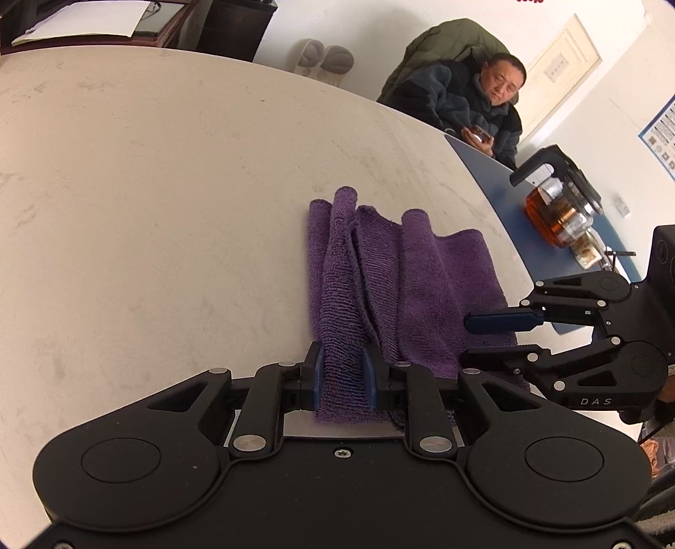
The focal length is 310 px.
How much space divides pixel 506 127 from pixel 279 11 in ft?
3.941

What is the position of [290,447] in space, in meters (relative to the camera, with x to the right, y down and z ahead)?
(-0.011, 0.036, 0.060)

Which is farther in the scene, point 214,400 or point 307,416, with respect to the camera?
point 307,416

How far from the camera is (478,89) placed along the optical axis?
0.975 m

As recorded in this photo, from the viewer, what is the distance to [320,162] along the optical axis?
0.858ft

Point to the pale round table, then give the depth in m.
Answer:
(147, 190), 0.160 m

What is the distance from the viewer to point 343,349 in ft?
0.520

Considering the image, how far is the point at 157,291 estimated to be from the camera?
135mm

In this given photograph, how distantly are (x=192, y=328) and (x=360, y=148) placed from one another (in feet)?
0.829

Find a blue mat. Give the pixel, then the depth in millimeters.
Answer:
(485, 169), 492 millimeters

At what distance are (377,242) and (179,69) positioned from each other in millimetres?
273

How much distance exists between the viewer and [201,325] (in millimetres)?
138

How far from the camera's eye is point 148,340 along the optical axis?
120 millimetres

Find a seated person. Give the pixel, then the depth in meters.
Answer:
(476, 110), 0.999 meters

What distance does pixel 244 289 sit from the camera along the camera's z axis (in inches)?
6.41

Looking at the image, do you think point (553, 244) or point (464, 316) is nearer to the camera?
point (464, 316)

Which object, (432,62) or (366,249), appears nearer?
(366,249)

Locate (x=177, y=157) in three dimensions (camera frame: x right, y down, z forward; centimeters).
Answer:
(-11.4, -8.2, 18.6)

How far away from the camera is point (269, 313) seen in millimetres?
163

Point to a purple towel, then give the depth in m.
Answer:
(396, 274), 0.215 m

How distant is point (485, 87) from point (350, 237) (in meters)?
1.170
